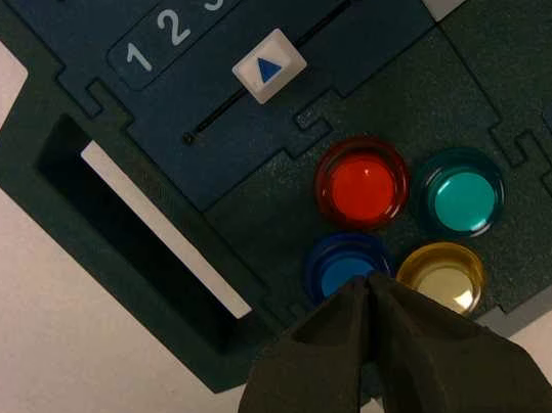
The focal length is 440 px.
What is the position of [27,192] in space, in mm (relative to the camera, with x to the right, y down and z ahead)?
(-82, -5, 160)

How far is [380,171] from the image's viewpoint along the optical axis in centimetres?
13.6

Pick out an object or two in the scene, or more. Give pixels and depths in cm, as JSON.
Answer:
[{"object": "white slider knob", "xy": [268, 66], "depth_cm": 12.5}, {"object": "yellow button", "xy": [441, 277], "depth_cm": 14.3}]

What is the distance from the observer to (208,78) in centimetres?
14.3

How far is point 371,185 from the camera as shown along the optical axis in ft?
0.45

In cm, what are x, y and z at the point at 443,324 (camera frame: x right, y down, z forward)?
(3.5, 2.5, 8.7)

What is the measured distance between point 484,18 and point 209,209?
0.351 ft

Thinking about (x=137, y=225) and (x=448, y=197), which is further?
(x=137, y=225)

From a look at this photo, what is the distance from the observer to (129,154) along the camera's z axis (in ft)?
0.50

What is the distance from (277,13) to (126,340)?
0.700 feet

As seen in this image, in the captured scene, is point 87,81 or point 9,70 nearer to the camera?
point 87,81

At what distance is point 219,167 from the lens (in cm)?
15.0

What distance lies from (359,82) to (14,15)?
106mm

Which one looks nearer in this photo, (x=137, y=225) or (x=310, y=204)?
(x=310, y=204)

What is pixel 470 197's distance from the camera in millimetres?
134

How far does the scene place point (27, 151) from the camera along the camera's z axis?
0.513ft

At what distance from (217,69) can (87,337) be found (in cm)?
20.1

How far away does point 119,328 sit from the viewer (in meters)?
0.27
